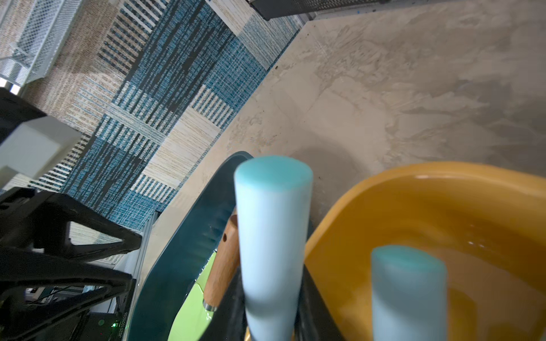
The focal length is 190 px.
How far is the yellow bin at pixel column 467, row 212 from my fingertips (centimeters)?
10
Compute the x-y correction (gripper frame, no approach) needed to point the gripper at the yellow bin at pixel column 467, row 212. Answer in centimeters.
9 to the right, 3 up
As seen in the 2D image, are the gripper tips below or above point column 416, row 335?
above
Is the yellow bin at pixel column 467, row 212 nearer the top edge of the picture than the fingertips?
yes
